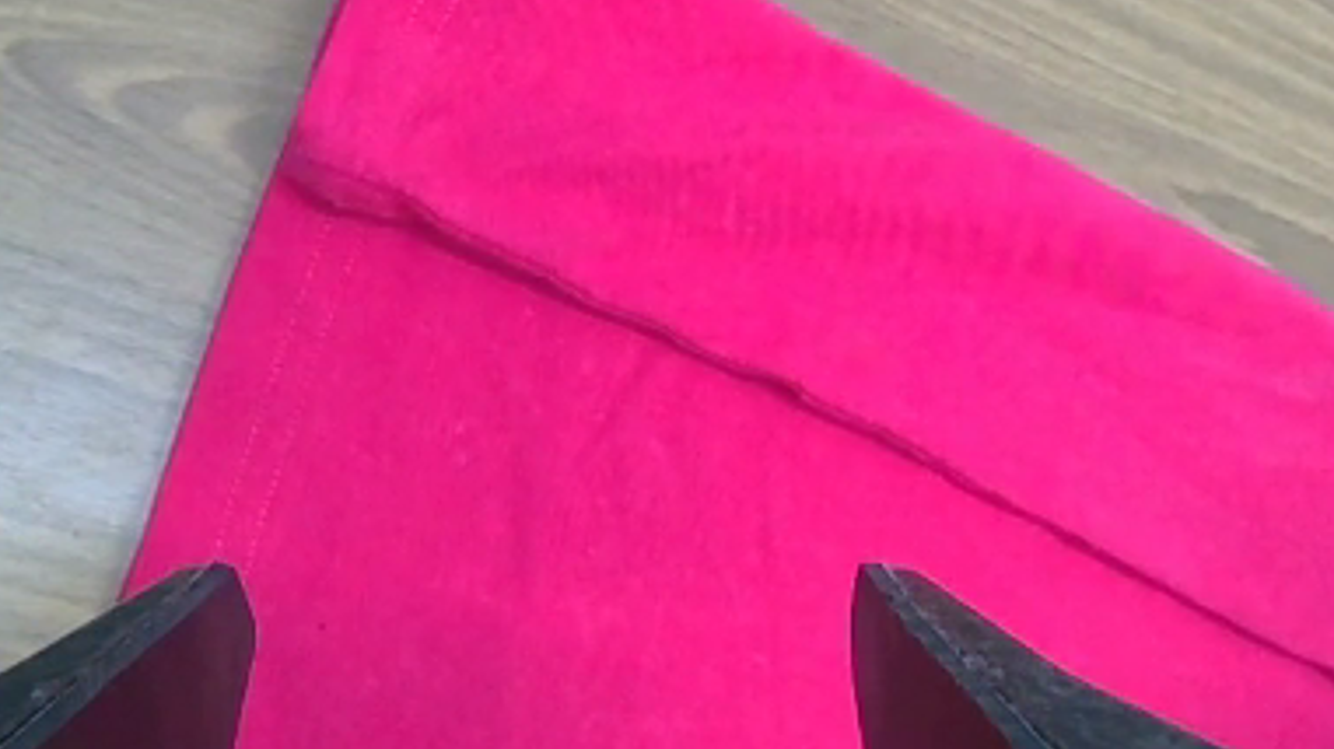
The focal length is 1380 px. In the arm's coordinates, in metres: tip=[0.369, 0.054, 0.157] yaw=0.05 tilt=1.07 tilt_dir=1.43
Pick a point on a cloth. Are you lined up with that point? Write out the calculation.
Cloth: pixel (642, 316)
Where the gripper would land if it went straight down: (341, 618)
Offset right in the image ≈ 0.064 m
Offset up in the image ≈ 0.067 m
Image right, in the arm's axes = (cos(yaw), sin(yaw)) = (cos(0.05), sin(0.05)) = (0.999, 0.050)
Image up, in the arm's axes = (-sin(yaw), cos(yaw)) = (-0.050, 0.999)
Move = offset right × image right + offset up × image up = 0.064 × (0.999, 0.050) + 0.067 × (-0.050, 0.999) = (0.061, 0.070) m
Target = tip + move = (0.369, 0.054) + (0.061, 0.070) = (0.430, 0.124) m
Distance to move = √(0.061² + 0.070²) = 0.093 m
Lined up (within 0.02 m)? 0.093 ≥ 0.02, so no
